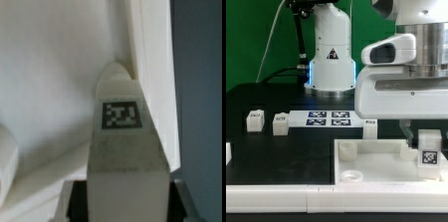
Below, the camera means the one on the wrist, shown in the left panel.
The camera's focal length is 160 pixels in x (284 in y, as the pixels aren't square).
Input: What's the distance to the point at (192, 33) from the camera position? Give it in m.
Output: Approximately 0.146 m
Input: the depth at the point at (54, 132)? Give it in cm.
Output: Approximately 15.0 cm
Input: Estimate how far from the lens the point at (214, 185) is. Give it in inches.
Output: Approximately 7.1 in
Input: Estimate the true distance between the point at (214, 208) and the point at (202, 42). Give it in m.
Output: Approximately 0.116 m
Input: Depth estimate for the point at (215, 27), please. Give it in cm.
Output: Approximately 14.7 cm
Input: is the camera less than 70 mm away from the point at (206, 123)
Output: No
